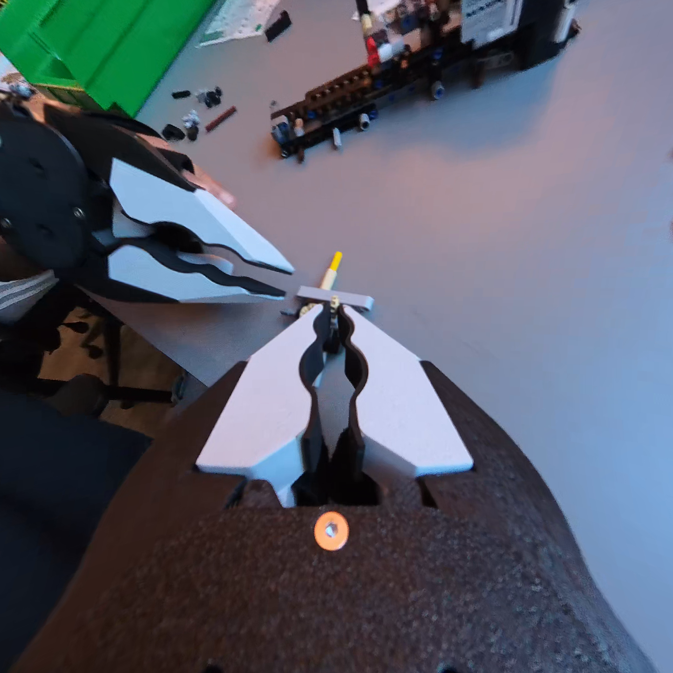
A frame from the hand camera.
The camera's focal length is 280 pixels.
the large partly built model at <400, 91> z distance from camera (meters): 0.217
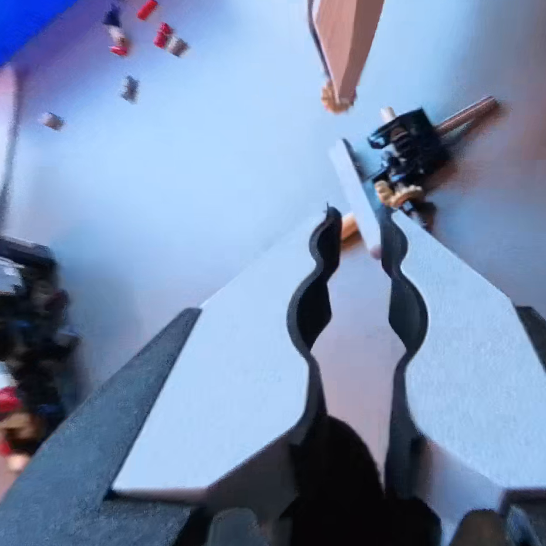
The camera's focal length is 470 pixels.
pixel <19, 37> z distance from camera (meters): 0.442
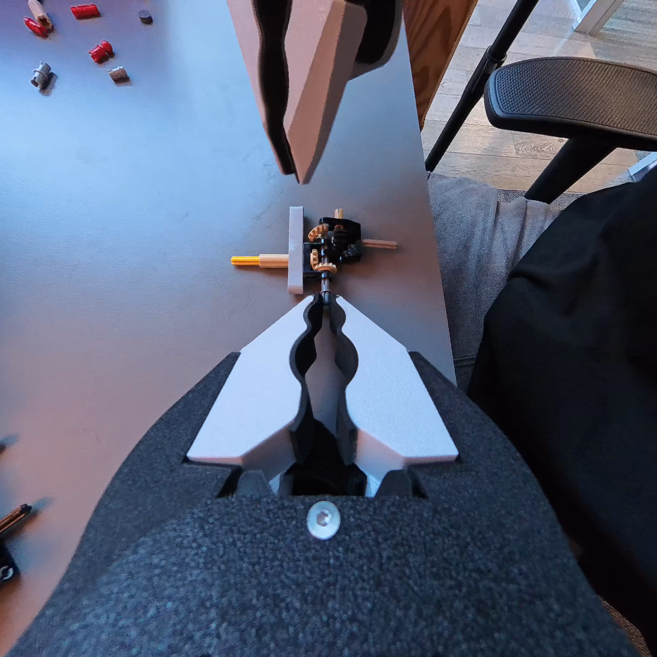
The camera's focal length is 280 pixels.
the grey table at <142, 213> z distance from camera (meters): 0.156
